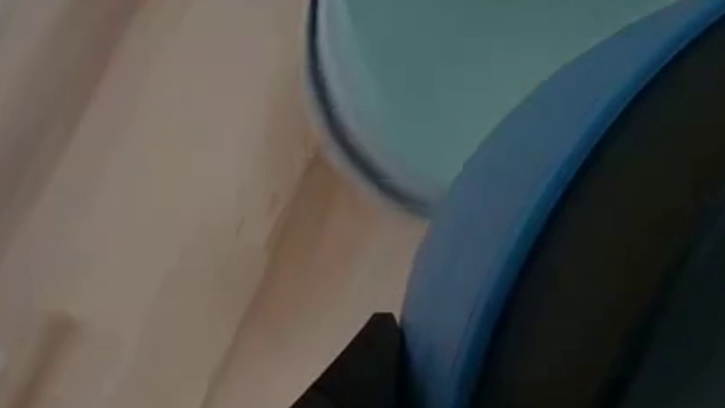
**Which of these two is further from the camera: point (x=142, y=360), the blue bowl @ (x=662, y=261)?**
point (x=142, y=360)

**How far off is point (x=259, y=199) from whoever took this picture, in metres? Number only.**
0.306

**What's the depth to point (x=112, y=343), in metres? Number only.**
0.281

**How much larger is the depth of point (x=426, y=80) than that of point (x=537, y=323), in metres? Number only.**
0.146

